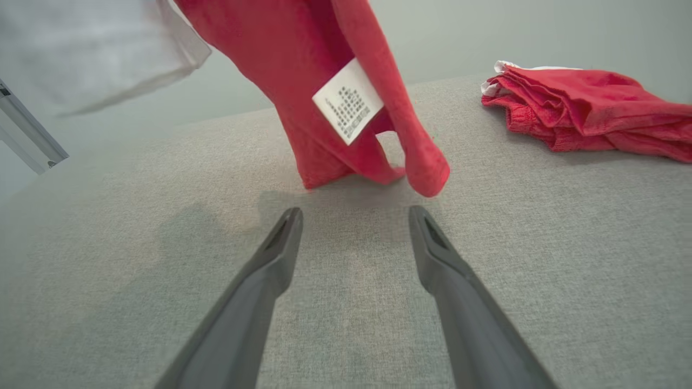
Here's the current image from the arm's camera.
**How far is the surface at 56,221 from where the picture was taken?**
313 millimeters.

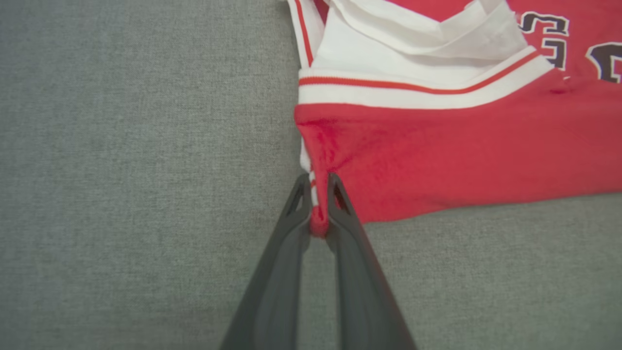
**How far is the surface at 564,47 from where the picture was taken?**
155 millimeters.

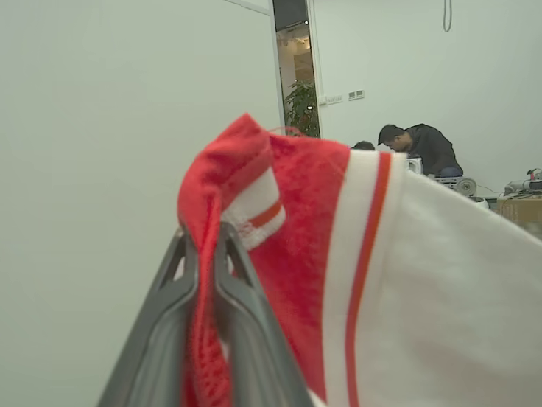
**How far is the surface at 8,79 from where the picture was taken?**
511 millimeters.

